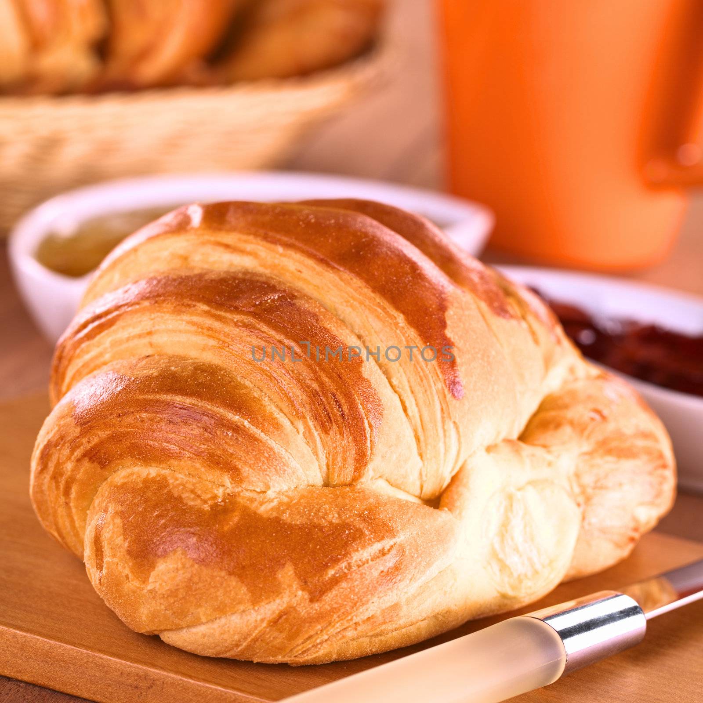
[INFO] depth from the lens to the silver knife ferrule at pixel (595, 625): 24.1 cm
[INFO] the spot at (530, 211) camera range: 42.5 cm
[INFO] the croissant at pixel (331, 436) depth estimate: 24.2 cm
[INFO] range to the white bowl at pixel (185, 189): 41.1 cm
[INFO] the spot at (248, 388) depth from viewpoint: 24.5 cm
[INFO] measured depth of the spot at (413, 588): 24.1 cm
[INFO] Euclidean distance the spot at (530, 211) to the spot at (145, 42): 12.7 cm
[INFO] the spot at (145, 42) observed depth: 43.0 cm
